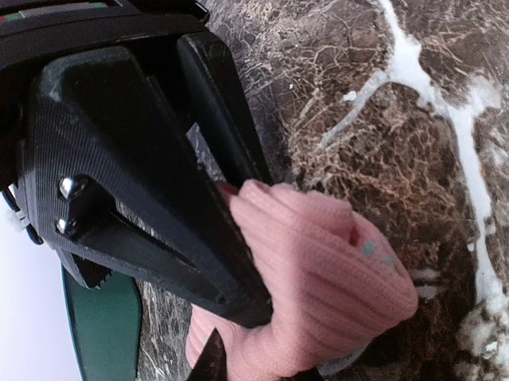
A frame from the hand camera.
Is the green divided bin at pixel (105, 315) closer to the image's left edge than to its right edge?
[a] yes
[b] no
[a] yes
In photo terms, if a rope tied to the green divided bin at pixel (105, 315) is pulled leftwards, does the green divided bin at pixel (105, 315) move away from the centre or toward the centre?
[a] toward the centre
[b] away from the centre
[b] away from the centre
